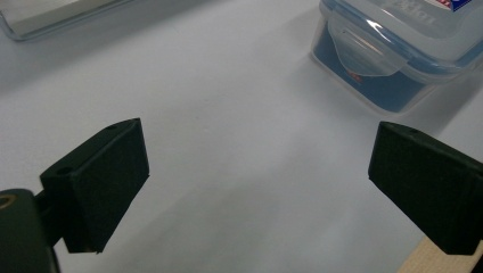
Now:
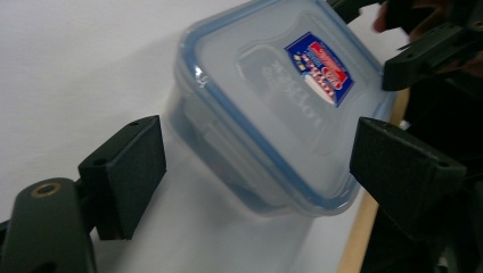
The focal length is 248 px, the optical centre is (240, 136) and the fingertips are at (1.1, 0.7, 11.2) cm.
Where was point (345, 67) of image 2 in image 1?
out of view
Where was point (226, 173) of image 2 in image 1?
[350, 78]
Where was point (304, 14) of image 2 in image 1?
out of view
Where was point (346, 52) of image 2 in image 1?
out of view
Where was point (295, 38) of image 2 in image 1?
out of view
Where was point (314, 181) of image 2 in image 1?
[433, 51]
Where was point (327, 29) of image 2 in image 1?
out of view
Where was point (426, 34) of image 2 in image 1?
out of view
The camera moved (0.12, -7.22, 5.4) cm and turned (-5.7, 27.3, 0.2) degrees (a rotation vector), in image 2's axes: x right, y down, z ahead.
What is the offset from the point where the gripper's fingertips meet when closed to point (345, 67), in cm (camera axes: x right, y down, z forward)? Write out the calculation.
Match in image 1: out of view, so can't triangulate
Estimated depth ≈ 12.4 cm
Right of the camera = (x - centre x) × depth / focal length = (345 - 240) × 12.4 / 248 = 5.2 cm
Down from the camera = (y - centre y) × depth / focal length = (67 - 136) × 12.4 / 248 = -3.5 cm
From the fingertips = (right, down, depth) - fingertips = (5.2, -3.5, 12.4) - (1.1, 0.7, 11.2) = (4.1, -4.2, 1.2) cm
Between the fingers? no
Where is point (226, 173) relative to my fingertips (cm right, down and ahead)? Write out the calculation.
Match in image 1: (350, 78)
Lens distortion: small
Without the rotation = (350, 78) rotated by (5.7, -27.3, -0.2) degrees = (226, 57)
Parallax in y = 57 - 173 = -116 px
Pixels from centre = 57 - 136 = -79 px
Depth = (focal length × move down - pixels from centre × move ahead) / parallax = (248 × (-7.22) - (-79) × 5.4) / (-116) = (-1790.56 - (-426.6)) / (-116) = -1363.96 / (-116) = 11.8 cm
Right of the camera = (x - centre x) × depth / focal length = (226 - 240) × 11.8 / 248 = -0.7 cm
Down from the camera = (y - centre y) × depth / focal length = (173 - 136) × 11.8 / 248 = 1.8 cm
From the fingertips = (right, down, depth) - fingertips = (-0.7, 1.8, 11.8) - (1.1, 0.7, 11.2) = (-1.8, 1.1, 0.6) cm
Between the fingers? maybe
